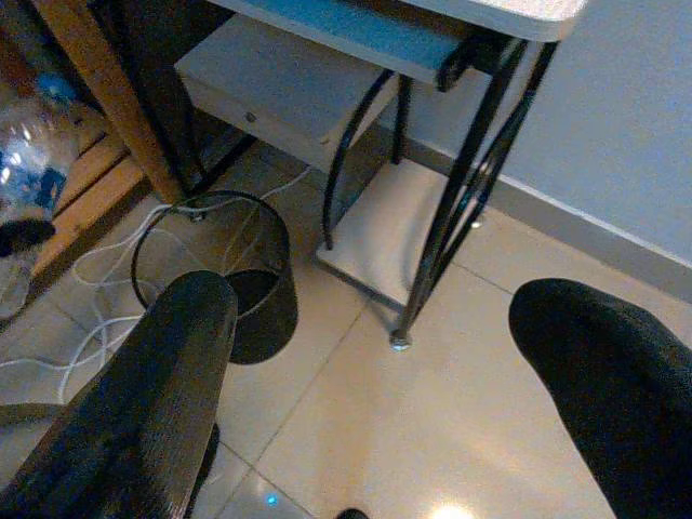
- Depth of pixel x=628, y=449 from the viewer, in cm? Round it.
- 7 cm.
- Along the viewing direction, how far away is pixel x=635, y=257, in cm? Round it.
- 86 cm.
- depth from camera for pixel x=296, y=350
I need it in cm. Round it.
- 85 cm.
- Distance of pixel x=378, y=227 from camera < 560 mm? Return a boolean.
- False
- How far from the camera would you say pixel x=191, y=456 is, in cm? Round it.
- 7 cm.
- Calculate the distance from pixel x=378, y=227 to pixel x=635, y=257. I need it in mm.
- 507 mm.
